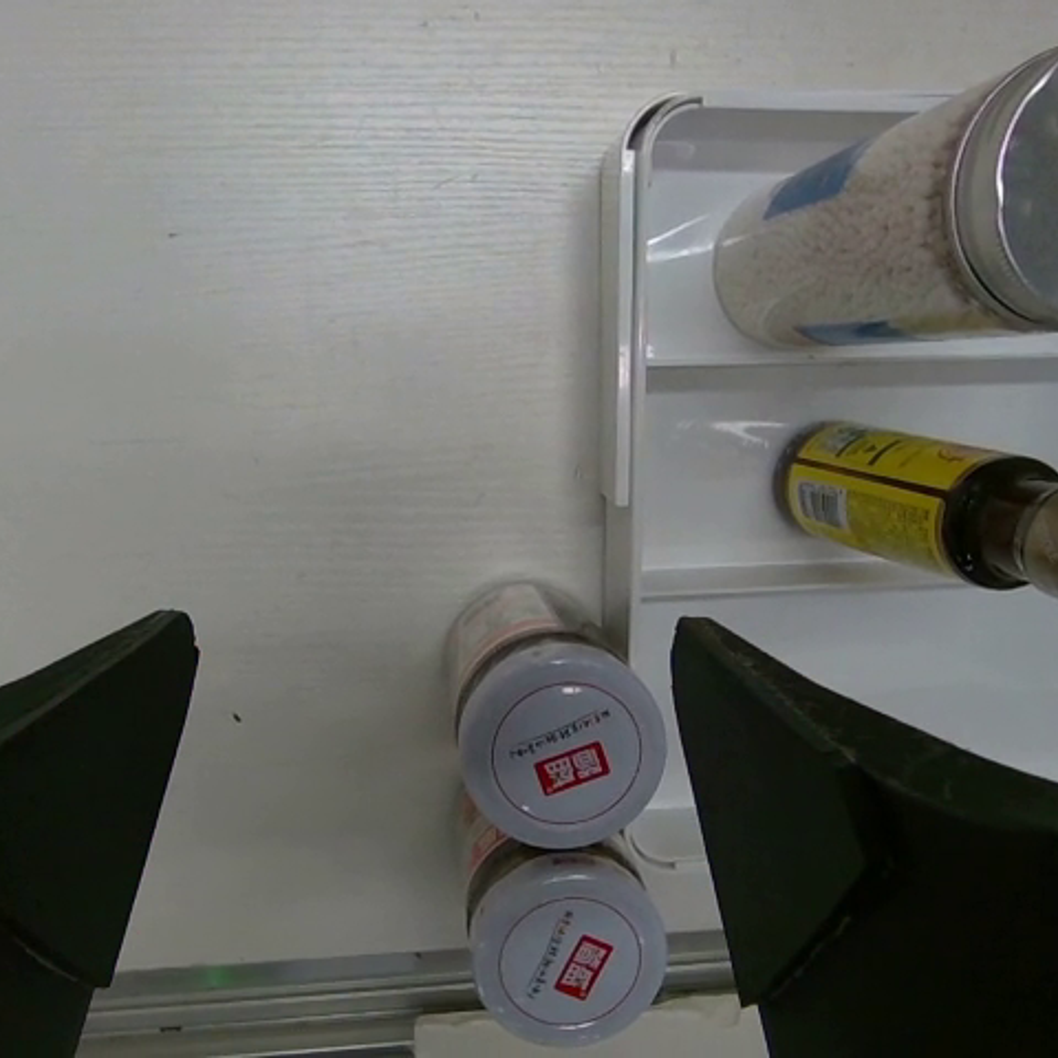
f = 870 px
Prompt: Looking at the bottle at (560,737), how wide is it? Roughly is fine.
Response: 6 cm.

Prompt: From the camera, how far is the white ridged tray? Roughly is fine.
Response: 36 cm.

